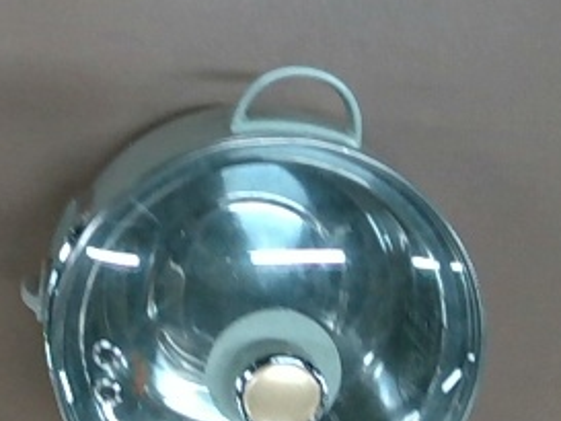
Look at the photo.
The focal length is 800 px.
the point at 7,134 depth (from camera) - 52.4 cm.
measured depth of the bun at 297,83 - No bun in this image.
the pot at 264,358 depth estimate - 39.9 cm.
